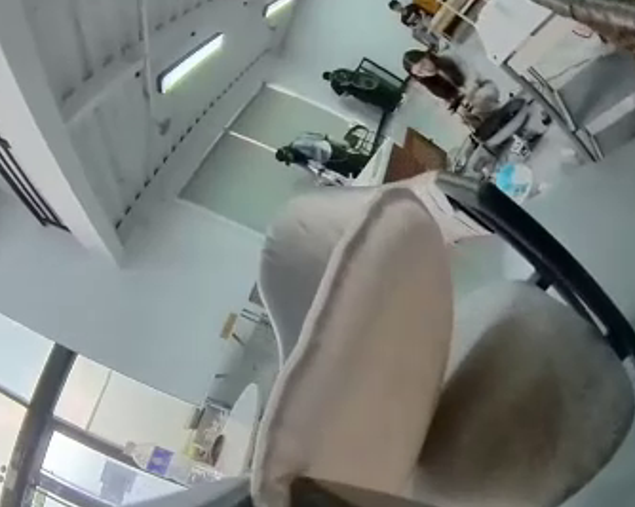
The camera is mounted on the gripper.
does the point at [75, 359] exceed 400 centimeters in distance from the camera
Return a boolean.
false
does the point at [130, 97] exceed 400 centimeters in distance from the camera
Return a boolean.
false
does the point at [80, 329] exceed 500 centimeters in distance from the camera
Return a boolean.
false
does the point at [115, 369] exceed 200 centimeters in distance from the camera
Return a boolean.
true
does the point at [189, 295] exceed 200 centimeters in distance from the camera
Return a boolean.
true
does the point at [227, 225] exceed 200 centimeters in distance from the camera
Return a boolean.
true
